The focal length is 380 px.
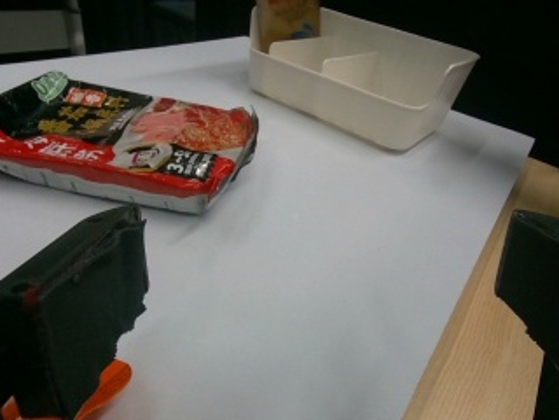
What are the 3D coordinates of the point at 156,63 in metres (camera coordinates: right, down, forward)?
(-0.161, -0.191, 0.498)

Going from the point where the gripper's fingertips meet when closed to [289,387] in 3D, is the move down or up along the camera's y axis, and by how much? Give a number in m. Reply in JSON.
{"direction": "down", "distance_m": 0.072}

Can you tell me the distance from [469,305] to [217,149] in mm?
202

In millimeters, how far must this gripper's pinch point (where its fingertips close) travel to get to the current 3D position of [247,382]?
93

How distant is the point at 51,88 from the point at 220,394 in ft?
0.988

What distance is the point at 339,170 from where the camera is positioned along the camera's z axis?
1.117 ft

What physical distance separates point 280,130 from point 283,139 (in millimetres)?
21

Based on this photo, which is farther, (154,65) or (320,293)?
(154,65)

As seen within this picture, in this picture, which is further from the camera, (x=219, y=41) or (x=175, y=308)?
(x=219, y=41)

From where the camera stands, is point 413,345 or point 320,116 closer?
point 413,345

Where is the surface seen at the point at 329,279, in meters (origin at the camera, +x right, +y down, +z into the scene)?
(0.030, 0.042, 0.230)

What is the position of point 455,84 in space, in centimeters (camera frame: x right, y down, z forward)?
(18.1, -12.9, 38.5)

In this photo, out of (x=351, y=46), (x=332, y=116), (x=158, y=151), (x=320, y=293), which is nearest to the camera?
(x=320, y=293)

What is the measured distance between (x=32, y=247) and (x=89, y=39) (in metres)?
2.362

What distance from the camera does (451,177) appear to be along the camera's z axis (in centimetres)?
36.5

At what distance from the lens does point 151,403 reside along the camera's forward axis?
15.6 centimetres

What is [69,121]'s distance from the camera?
0.307 metres

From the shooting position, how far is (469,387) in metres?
0.204

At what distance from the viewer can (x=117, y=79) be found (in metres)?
0.433

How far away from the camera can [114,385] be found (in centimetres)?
14.6

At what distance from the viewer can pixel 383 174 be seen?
349mm

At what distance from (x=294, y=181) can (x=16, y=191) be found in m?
0.196

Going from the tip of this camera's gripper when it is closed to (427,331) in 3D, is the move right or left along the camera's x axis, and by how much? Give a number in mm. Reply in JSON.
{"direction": "right", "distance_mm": 70}

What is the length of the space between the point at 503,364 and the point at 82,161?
0.286 meters

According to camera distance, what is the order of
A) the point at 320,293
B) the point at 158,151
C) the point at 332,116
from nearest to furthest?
the point at 320,293 < the point at 158,151 < the point at 332,116

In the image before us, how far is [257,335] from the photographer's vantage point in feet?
0.626

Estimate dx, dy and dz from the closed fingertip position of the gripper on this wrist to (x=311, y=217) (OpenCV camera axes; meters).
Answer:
(0.012, -0.002, 0.164)
